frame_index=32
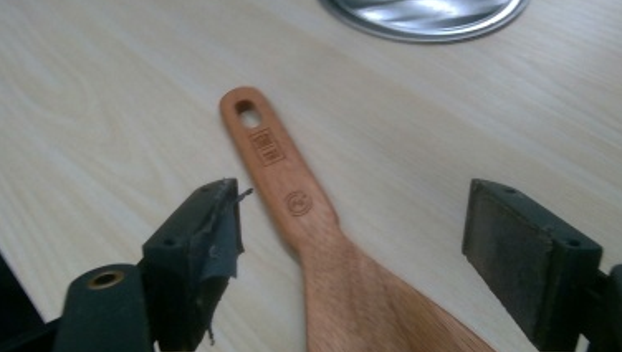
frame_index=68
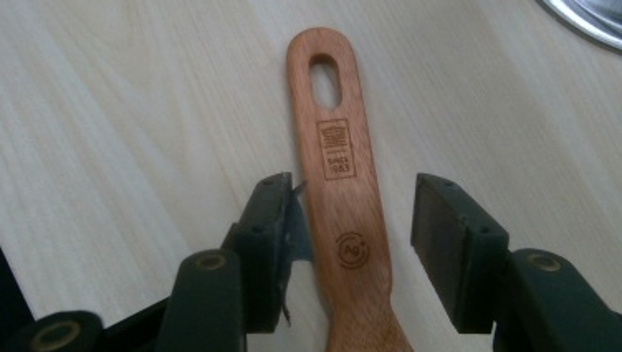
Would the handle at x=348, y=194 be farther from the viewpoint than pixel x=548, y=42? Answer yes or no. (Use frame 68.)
no
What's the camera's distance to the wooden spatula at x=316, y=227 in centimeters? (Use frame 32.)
around 14.3 cm
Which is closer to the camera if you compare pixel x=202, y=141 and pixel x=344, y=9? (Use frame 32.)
pixel x=202, y=141
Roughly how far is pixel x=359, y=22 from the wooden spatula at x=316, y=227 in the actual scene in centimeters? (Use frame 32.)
around 14.2 cm
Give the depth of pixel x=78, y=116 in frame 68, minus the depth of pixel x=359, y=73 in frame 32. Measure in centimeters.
-7.6 cm
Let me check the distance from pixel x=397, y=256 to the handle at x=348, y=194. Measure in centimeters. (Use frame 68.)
around 3.1 cm
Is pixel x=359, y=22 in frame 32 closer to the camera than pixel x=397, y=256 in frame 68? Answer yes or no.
no
